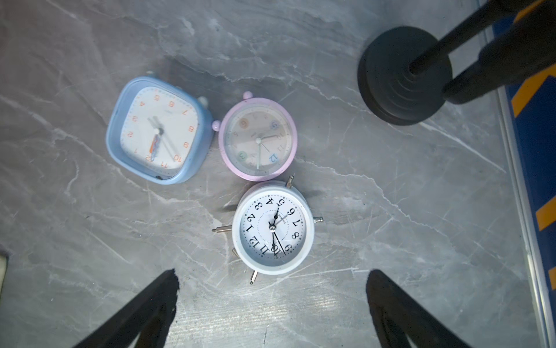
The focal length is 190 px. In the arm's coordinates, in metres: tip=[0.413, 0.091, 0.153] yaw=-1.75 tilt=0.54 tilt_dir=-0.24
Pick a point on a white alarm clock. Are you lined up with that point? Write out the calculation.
White alarm clock: pixel (273, 225)
Spot straight below the gripper: (270, 233)
Gap right in the picture ≈ 0.003 m
Gap up in the picture ≈ 0.008 m
Picture right, in the arm's axes = (cos(yaw), sin(yaw)) = (cos(-1.75), sin(-1.75)) = (-0.178, -0.984)
Picture up, in the arm's axes = (-sin(yaw), cos(yaw)) = (0.984, -0.178)
Move = gap right × picture right + gap up × picture up = 0.003 × (-0.178, -0.984) + 0.008 × (0.984, -0.178) = (0.007, -0.004) m
Goal = tip + move = (0.413, 0.091) + (0.007, -0.004) = (0.420, 0.087) m
Length of the move = √(0.007² + (-0.004)²) = 0.008 m
Lined up (within 0.02 m)? 0.008 < 0.02, so yes
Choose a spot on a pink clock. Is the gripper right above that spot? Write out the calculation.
Pink clock: pixel (257, 132)
Spot straight below the gripper: (270, 233)
Gap right in the picture ≈ -0.014 m
Gap up in the picture ≈ 0.100 m
Picture right, in the arm's axes = (cos(yaw), sin(yaw)) = (cos(-1.75), sin(-1.75)) = (-0.178, -0.984)
Picture up, in the arm's axes = (-sin(yaw), cos(yaw)) = (0.984, -0.178)
Move = gap right × picture right + gap up × picture up = -0.014 × (-0.178, -0.984) + 0.100 × (0.984, -0.178) = (0.101, -0.004) m
Goal = tip + move = (0.413, 0.091) + (0.101, -0.004) = (0.514, 0.087) m
Length of the move = √(0.101² + (-0.004)²) = 0.101 m
Lined up (within 0.02 m)? 0.101 ≥ 0.02, so no
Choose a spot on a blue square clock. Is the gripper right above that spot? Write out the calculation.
Blue square clock: pixel (159, 133)
Spot straight below the gripper: (270, 233)
Gap right in the picture ≈ -0.114 m
Gap up in the picture ≈ 0.092 m
Picture right, in the arm's axes = (cos(yaw), sin(yaw)) = (cos(-1.75), sin(-1.75)) = (-0.178, -0.984)
Picture up, in the arm's axes = (-sin(yaw), cos(yaw)) = (0.984, -0.178)
Move = gap right × picture right + gap up × picture up = -0.114 × (-0.178, -0.984) + 0.092 × (0.984, -0.178) = (0.111, 0.096) m
Goal = tip + move = (0.413, 0.091) + (0.111, 0.096) = (0.524, 0.187) m
Length of the move = √(0.111² + 0.096²) = 0.147 m
Lined up (within 0.02 m)? 0.147 ≥ 0.02, so no
